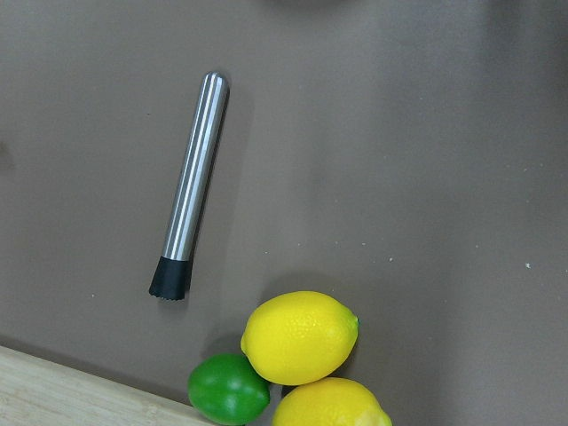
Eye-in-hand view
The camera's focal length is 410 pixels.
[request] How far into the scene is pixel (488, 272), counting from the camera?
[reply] 0.309 m
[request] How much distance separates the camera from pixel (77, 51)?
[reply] 0.437 m
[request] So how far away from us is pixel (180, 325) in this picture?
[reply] 0.383 m
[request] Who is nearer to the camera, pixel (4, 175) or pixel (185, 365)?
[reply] pixel (185, 365)
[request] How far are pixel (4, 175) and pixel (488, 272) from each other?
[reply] 0.498 m
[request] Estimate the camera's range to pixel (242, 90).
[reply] 0.377 m
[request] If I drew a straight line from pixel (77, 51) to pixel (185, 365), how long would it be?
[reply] 0.343 m
